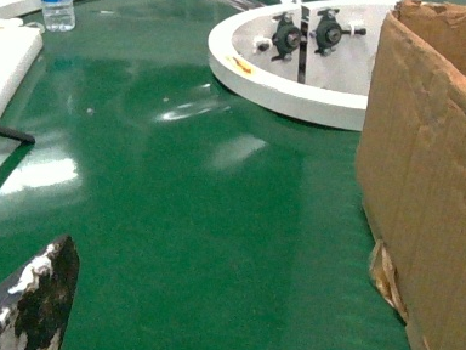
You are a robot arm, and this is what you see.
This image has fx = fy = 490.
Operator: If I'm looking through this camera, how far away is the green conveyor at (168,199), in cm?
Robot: about 51.0 centimetres
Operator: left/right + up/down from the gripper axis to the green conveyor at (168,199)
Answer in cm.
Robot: 8.4 centimetres left, 24.3 centimetres down
